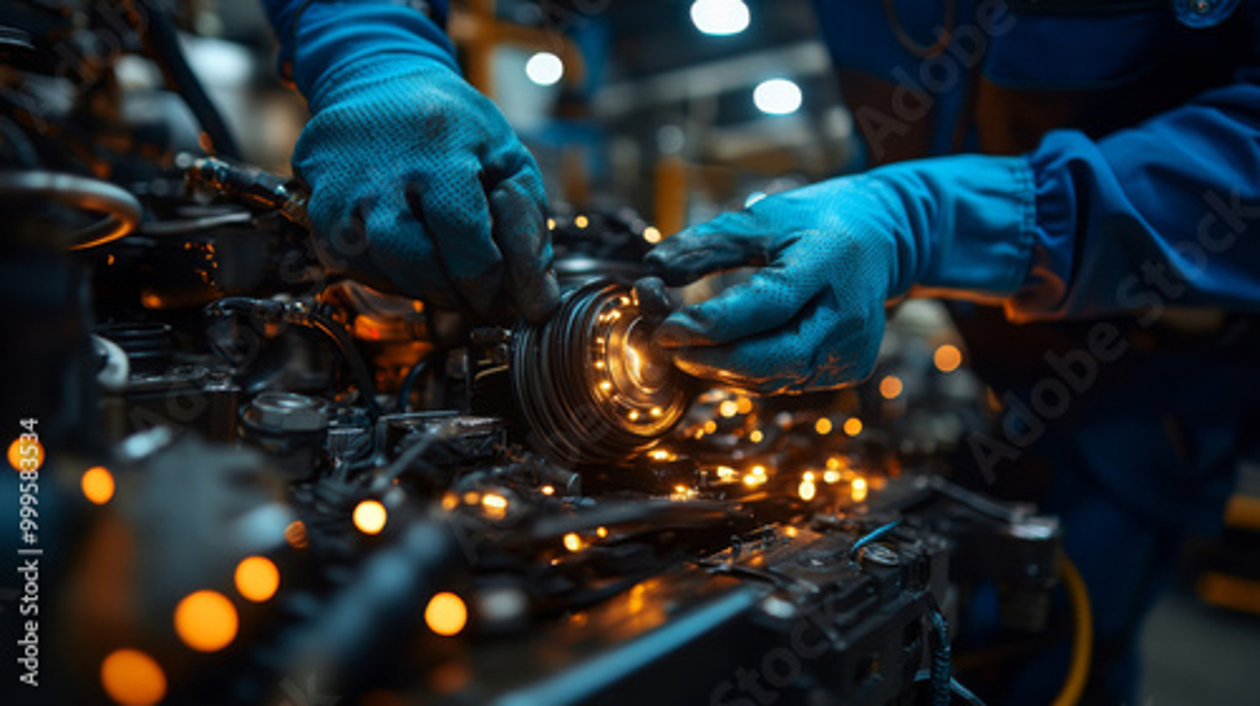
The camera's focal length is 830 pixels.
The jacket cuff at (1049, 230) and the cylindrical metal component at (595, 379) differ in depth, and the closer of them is the cylindrical metal component.
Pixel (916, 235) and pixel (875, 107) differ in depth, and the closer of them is pixel (916, 235).
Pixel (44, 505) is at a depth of 267 mm.
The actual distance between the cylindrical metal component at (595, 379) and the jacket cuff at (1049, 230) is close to 327 mm.
